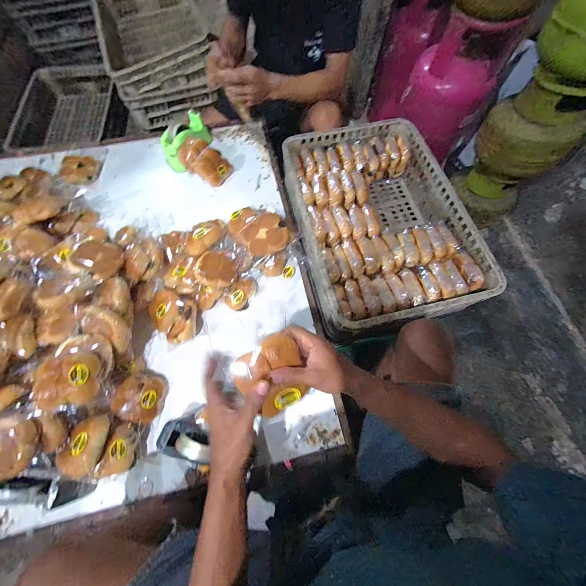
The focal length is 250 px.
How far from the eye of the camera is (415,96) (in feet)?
3.079

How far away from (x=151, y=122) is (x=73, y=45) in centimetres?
60.8

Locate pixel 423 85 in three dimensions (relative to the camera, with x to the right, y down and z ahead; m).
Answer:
(0.464, -0.741, 0.902)

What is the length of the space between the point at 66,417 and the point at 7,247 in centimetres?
49.0

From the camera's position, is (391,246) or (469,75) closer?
(391,246)

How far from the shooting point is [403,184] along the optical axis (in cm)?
82.9

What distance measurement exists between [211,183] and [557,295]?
4.223 ft

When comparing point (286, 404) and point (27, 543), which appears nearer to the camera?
point (286, 404)

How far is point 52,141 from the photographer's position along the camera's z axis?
1.232m

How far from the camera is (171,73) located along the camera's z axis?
99.2 cm

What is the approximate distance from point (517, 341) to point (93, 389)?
4.201 ft

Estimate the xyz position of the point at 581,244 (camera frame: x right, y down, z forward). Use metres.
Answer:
(0.831, -0.139, 0.727)

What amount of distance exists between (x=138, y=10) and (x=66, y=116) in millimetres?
602

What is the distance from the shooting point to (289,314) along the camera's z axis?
749 millimetres

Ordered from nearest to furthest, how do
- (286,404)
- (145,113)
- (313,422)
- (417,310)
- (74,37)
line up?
(286,404), (417,310), (313,422), (145,113), (74,37)

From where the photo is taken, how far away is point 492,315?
3.079 feet

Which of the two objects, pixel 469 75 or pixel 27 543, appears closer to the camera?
pixel 27 543

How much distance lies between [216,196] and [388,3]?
934 millimetres

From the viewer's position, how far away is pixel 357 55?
42.95 inches

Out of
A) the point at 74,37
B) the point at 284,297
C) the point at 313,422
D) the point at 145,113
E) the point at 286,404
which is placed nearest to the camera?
the point at 286,404

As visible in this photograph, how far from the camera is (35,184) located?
0.826 m

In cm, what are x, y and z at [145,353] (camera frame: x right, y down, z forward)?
(-40.9, 16.9, 70.2)

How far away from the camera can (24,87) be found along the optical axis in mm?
1133
